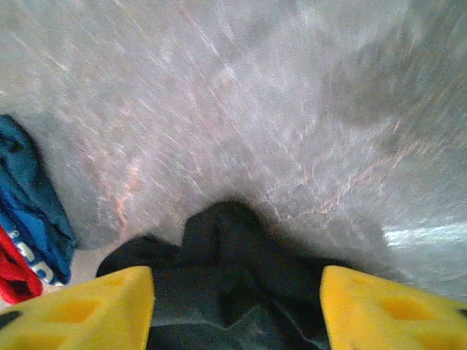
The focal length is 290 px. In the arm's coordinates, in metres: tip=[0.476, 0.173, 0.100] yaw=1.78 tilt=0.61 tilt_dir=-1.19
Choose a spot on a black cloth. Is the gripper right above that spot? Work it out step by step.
Black cloth: pixel (232, 291)
Where the gripper would land: (319, 179)
Error right in the image ≈ -0.024 m
Error up in the image ≈ -0.062 m
Image right, in the arm's axes = (cos(yaw), sin(yaw)) = (cos(1.78), sin(1.78)) = (-0.208, 0.978)
Image up, in the arm's axes = (-sin(yaw), cos(yaw)) = (-0.978, -0.208)
Move = error right · image right + error up · image up = -0.024 · (-0.208, 0.978) + (-0.062) · (-0.978, -0.208) = (0.066, -0.011) m
Target = tip + move = (0.476, 0.173) + (0.066, -0.011) = (0.542, 0.162) m
Length of the move = √(0.066² + (-0.011)²) = 0.067 m
Lined up (within 0.02 m)? 0.067 ≥ 0.02, so no
